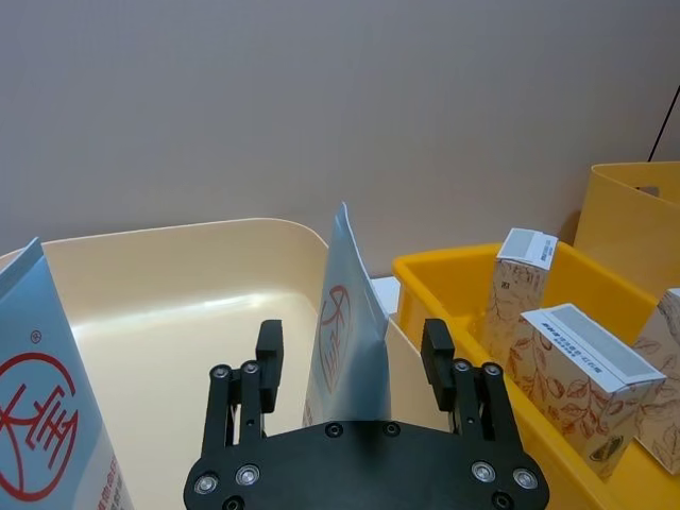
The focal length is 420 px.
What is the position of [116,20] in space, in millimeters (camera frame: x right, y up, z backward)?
(-146, 155, -271)

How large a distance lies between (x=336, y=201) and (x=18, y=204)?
0.25 metres

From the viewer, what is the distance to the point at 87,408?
0.13 m

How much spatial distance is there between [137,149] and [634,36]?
0.48 meters

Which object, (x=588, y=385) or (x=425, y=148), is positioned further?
(x=425, y=148)

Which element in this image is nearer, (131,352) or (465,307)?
(131,352)

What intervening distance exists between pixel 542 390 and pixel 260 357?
0.16m

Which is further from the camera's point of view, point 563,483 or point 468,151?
point 468,151

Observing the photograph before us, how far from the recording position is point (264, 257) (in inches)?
15.09

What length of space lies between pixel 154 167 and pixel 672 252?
17.77 inches

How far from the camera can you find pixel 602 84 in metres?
0.43

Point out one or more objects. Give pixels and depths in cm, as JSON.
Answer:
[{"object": "cream bin", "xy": [192, 239], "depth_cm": 35.3}, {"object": "pale-blue squeeze tube", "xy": [350, 292], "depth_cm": 16.0}]

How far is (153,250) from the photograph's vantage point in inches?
13.56

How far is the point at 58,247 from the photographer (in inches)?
12.39

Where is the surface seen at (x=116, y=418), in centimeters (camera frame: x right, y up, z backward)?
(-14.7, -10.7, -27.4)

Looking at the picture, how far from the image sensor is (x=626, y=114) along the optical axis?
462mm

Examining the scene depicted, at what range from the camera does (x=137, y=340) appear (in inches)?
13.24

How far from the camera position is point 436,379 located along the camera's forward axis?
0.524 ft
